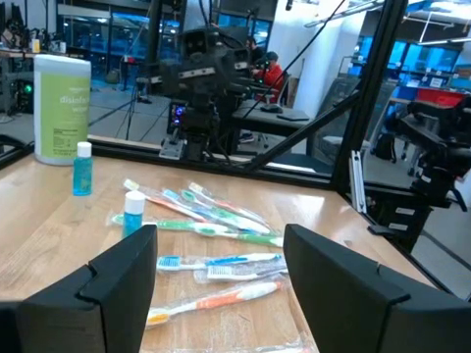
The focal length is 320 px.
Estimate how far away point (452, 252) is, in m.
2.399
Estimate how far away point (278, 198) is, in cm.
66.6
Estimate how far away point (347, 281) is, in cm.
6.9
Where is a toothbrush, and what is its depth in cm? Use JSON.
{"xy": [253, 290], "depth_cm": 36.9}
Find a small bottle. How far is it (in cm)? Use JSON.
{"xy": [83, 162], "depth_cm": 52.7}
